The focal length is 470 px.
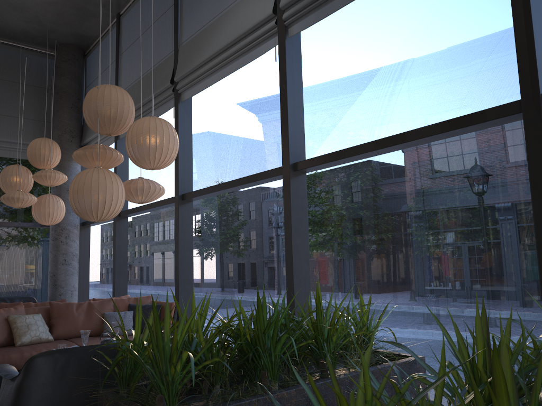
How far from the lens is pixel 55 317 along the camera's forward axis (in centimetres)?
523

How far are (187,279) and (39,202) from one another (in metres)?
2.91

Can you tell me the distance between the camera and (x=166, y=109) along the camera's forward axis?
619cm

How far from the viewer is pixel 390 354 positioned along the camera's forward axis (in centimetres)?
313

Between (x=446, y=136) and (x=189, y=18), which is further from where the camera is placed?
(x=189, y=18)

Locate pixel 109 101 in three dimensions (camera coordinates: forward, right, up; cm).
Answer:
(421, -145, 91)

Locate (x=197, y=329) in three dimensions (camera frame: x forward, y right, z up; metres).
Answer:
(2.58, -0.41, -0.70)

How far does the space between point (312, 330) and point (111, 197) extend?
215 cm

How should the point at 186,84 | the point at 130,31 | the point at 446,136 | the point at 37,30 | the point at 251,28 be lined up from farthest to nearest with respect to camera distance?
the point at 37,30 → the point at 130,31 → the point at 186,84 → the point at 251,28 → the point at 446,136

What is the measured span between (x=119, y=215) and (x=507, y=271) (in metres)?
5.88

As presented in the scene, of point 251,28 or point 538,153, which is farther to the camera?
point 251,28

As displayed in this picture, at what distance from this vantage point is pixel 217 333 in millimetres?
2483

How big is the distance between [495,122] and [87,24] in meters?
7.40

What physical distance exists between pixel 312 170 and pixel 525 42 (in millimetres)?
1941

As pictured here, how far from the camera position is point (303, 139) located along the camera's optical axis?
4.27 metres

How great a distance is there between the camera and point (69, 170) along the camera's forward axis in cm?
848

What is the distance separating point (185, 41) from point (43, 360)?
175 inches

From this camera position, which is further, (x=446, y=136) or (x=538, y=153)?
(x=446, y=136)

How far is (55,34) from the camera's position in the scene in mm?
8419

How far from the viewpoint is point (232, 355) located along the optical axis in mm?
2337

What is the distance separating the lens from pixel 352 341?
2939 mm

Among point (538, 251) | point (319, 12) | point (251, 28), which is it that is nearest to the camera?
point (538, 251)

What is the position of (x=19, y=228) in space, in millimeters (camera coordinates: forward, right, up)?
(9592, -5132, -525)
